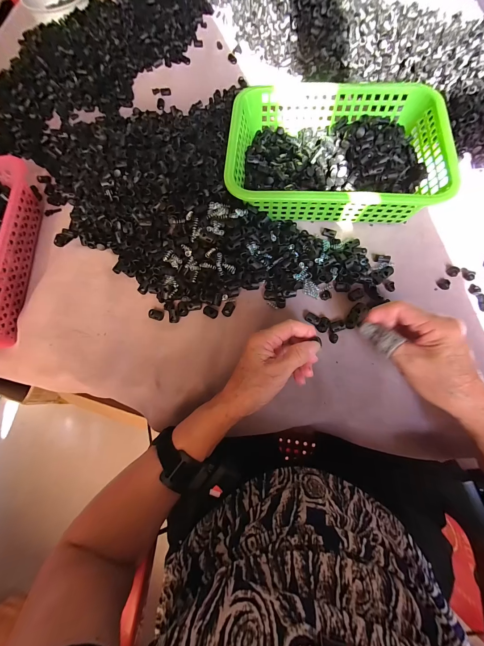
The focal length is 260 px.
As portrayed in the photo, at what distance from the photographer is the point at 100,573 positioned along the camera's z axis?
24.3 cm

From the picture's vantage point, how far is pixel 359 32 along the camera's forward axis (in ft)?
1.591

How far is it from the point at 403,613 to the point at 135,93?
2.863 feet

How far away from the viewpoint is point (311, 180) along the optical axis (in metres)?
0.390

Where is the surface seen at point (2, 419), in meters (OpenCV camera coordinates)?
(-0.784, 0.315, 0.838)

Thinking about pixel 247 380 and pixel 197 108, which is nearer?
pixel 247 380

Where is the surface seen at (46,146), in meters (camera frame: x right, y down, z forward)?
(-0.354, -0.319, 0.463)

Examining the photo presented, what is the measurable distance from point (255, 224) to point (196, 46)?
0.543 meters

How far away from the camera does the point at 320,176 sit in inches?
15.24

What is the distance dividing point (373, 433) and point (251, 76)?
0.701 metres

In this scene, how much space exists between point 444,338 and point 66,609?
0.396 metres

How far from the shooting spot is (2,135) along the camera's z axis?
0.487 m

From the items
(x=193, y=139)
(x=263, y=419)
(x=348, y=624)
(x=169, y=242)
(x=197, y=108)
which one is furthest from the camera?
(x=197, y=108)

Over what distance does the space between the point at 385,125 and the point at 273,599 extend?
61.4cm

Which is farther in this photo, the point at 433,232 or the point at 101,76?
the point at 101,76

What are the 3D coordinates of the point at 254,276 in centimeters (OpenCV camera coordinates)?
(1.7, -6.5, 36.1)

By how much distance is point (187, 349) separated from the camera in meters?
0.348

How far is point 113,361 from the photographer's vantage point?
1.154ft

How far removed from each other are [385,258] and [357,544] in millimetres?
346

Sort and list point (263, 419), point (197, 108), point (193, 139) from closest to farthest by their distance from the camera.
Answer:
point (263, 419) < point (193, 139) < point (197, 108)

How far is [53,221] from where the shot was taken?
1.429 feet

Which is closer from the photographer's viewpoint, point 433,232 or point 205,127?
point 433,232

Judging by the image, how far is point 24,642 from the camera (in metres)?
0.189
